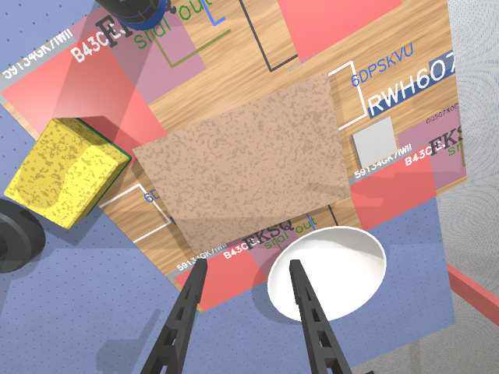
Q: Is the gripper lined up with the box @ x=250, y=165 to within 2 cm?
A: yep
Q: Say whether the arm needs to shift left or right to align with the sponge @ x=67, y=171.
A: left
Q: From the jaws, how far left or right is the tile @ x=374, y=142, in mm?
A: 150 mm to the right
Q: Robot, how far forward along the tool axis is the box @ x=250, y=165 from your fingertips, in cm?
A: 12.2 cm
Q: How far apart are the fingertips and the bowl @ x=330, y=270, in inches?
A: 9.5 in
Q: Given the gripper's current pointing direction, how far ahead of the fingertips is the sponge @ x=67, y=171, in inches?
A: 3.6 in
